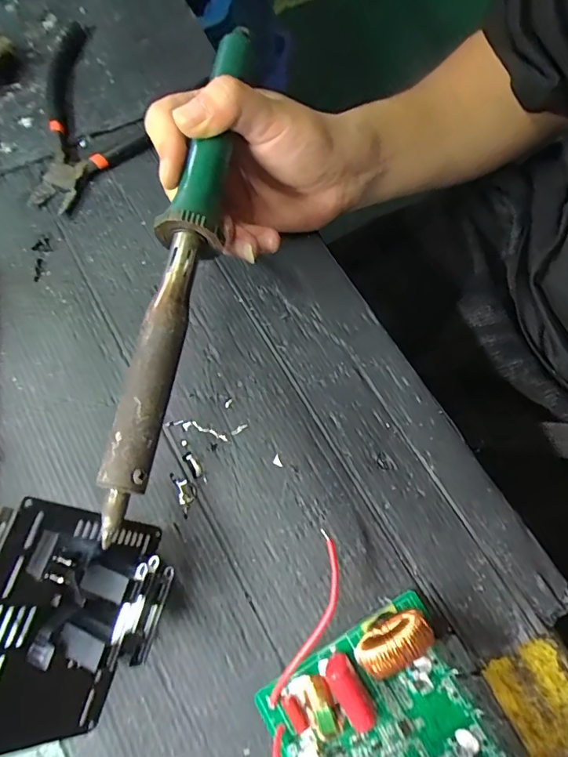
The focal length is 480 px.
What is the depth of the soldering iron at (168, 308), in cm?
22.8
